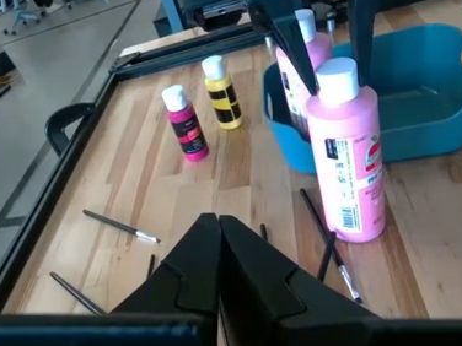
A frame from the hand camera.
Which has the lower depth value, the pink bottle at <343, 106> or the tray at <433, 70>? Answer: The pink bottle, by the look of it.
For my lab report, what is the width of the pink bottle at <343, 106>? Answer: That'd be about 4.6 centimetres.
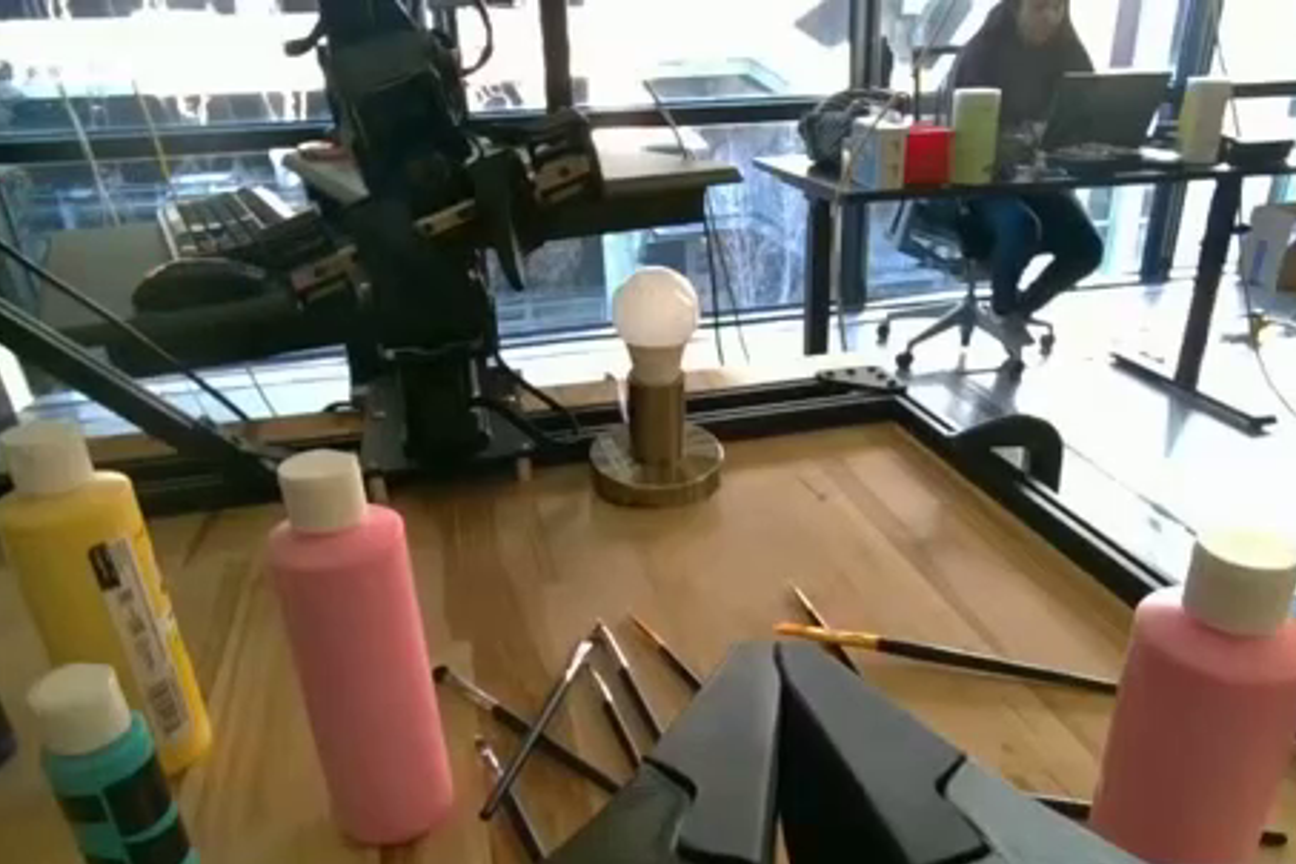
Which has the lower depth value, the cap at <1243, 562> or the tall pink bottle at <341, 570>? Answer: The cap, by the look of it.
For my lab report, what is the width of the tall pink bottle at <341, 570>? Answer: That'd be about 4.4 centimetres.
